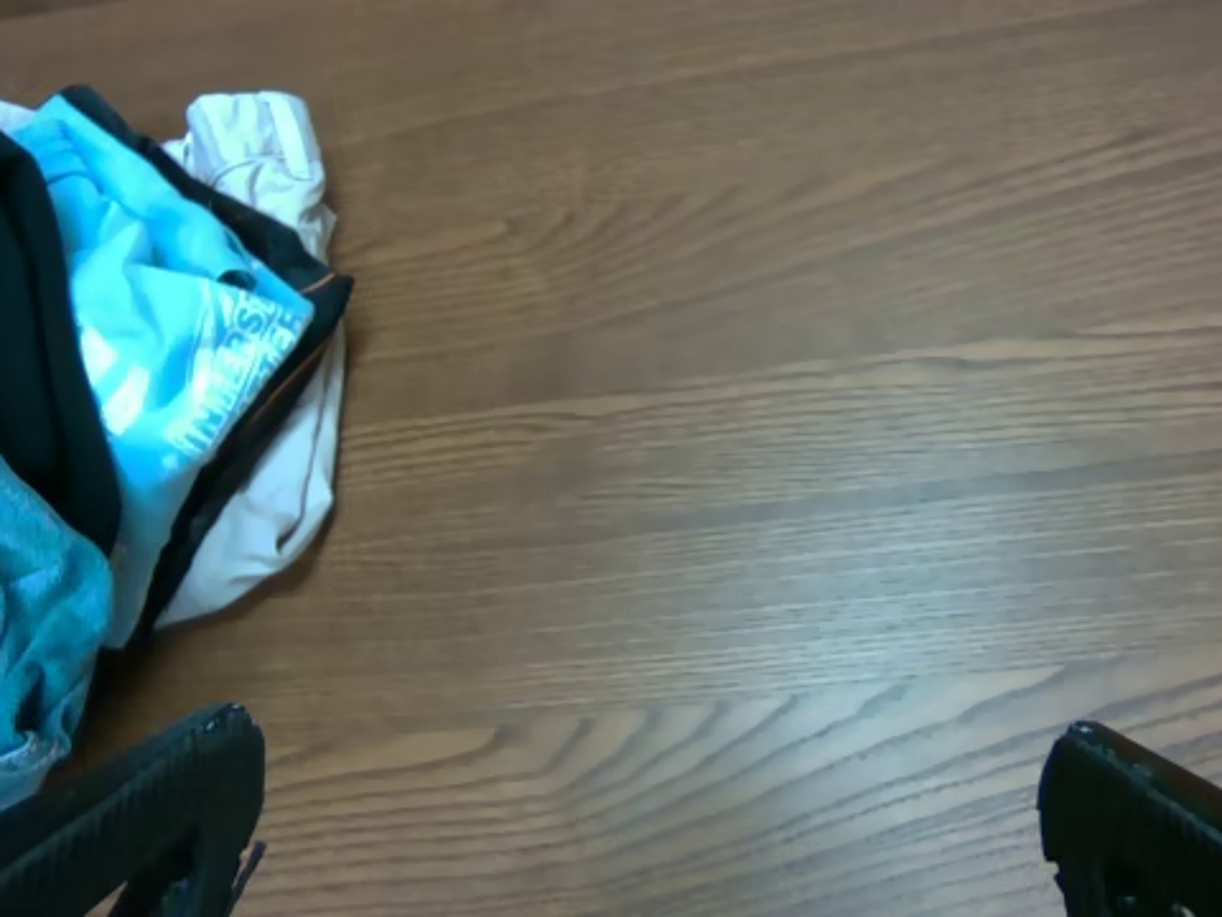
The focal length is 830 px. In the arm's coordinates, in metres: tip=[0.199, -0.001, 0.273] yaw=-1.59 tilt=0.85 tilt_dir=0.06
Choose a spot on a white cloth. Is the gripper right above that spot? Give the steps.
White cloth: pixel (245, 151)
Where the gripper would land: (717, 791)
Error right in the image: about -0.240 m
Error up in the image: about 0.311 m
Image right, in the arm's axes = (cos(yaw), sin(yaw)) = (cos(-1.59), sin(-1.59)) = (-0.019, -1.000)
Image up, in the arm's axes = (-sin(yaw), cos(yaw)) = (1.000, -0.019)
Move = error right * image right + error up * image up = -0.240 * (-0.019, -1.000) + 0.311 * (1.000, -0.019) = (0.316, 0.234) m
Goal = tip + move = (0.199, -0.001) + (0.316, 0.234) = (0.515, 0.233) m
Length of the move = sqrt(0.316^2 + 0.234^2) = 0.393 m
Lined up (within 0.02 m)? 0.393 >= 0.02, so no
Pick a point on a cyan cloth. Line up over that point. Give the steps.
Cyan cloth: pixel (189, 317)
Where the gripper would land: (717, 791)
Error right in the image: about -0.210 m
Error up in the image: about 0.180 m
Image right, in the arm's axes = (cos(yaw), sin(yaw)) = (cos(-1.59), sin(-1.59)) = (-0.019, -1.000)
Image up, in the arm's axes = (-sin(yaw), cos(yaw)) = (1.000, -0.019)
Move = error right * image right + error up * image up = -0.210 * (-0.019, -1.000) + 0.180 * (1.000, -0.019) = (0.184, 0.207) m
Goal = tip + move = (0.199, -0.001) + (0.184, 0.207) = (0.383, 0.206) m
Length of the move = sqrt(0.184^2 + 0.207^2) = 0.277 m
Already lined up (within 0.02 m)? 0.277 >= 0.02, so no
